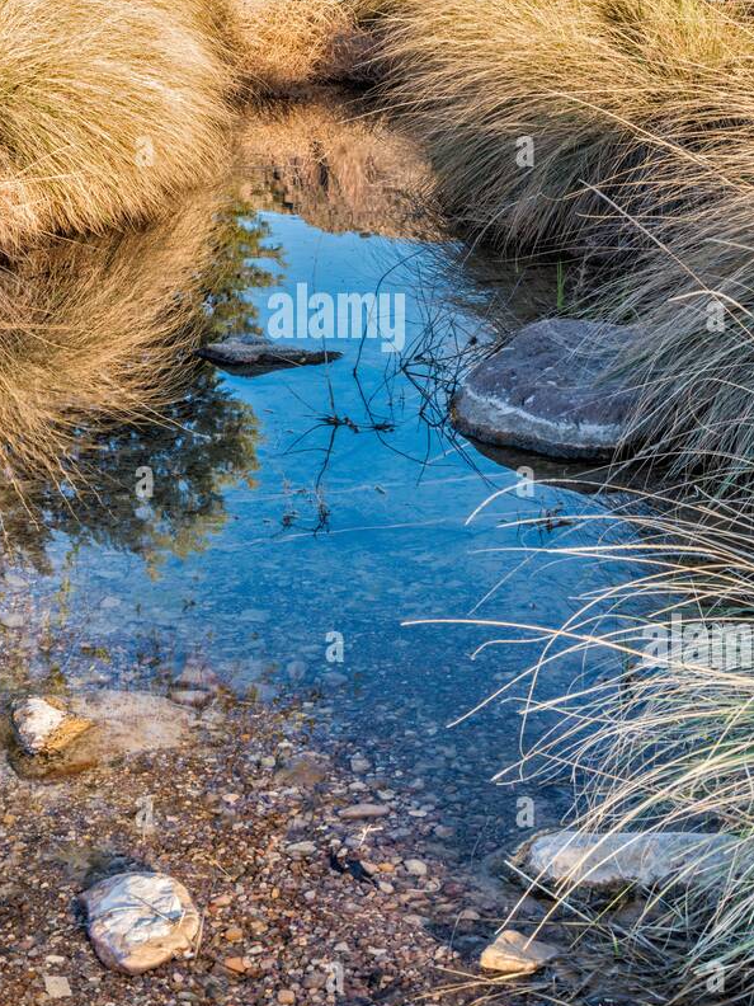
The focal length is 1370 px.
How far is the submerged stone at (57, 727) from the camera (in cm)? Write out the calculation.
Edge pixels: (11, 725), (93, 725)
True size ≈ 18.1 cm
Size in pixels = 93 - 11 = 82 px
Depth = focal length · true size / size in pixels = 1370 · 18.1 / 82 = 302.4 cm
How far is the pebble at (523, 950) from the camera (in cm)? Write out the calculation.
Edge pixels: (481, 952), (557, 954)
True size ≈ 13.2 cm
Size in pixels = √((557 - 481)² + (954 - 952)²) = 76 px
Depth = focal length · true size / size in pixels = 1370 · 13.2 / 76 = 237.9 cm
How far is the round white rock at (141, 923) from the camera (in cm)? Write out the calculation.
Edge pixels: (84, 922), (201, 922)
True size ≈ 20.7 cm
Size in pixels = 201 - 84 = 117 px
Depth = focal length · true size / size in pixels = 1370 · 20.7 / 117 = 242.4 cm
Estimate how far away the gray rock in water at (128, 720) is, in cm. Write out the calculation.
Edge pixels: (76, 711), (190, 711)
True size ≈ 25.8 cm
Size in pixels = 190 - 76 = 114 px
Depth = focal length · true size / size in pixels = 1370 · 25.8 / 114 = 310.1 cm
